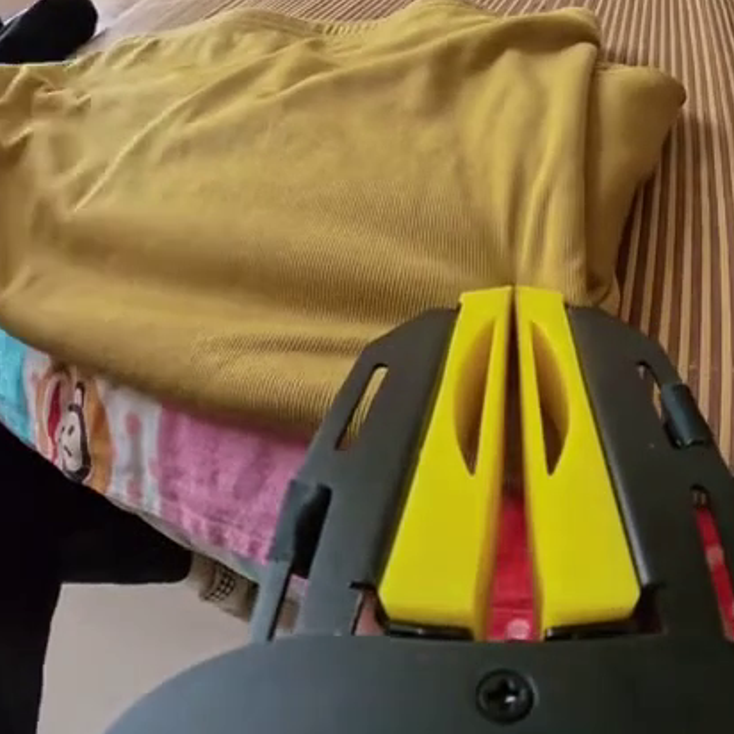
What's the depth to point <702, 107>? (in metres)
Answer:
About 0.249 m
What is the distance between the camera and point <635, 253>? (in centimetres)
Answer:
About 20.3 cm
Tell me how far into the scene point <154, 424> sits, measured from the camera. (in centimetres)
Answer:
About 22.6 cm
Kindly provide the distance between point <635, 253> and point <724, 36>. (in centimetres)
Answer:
About 30.0 cm
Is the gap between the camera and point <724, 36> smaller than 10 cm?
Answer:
No
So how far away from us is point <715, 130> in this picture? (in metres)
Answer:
About 0.235 m
